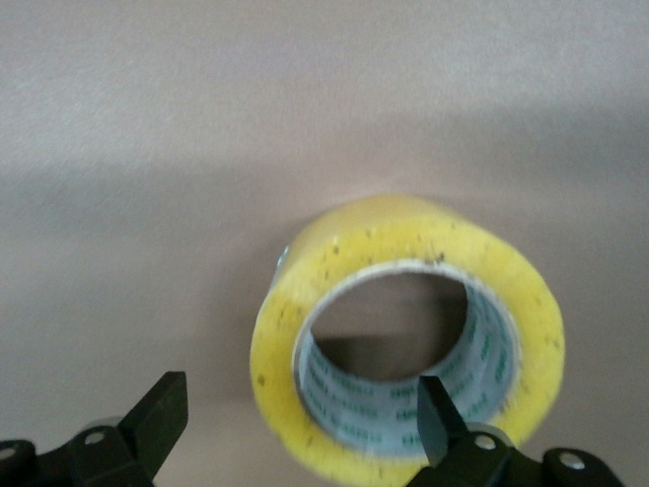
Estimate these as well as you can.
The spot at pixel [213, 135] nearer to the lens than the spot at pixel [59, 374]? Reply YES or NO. YES
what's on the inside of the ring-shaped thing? it has rows of small green printing on a pale background.
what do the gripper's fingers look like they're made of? black plastic or metal
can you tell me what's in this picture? a roll of yellowish packing tape sits on a plain greyish surface, with two black gripper fingers at the bottom edge.
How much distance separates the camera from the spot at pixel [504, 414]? 13.5 centimeters
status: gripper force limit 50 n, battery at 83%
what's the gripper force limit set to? the gripper force limit is 50 n.
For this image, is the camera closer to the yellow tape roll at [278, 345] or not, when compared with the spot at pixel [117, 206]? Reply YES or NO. YES
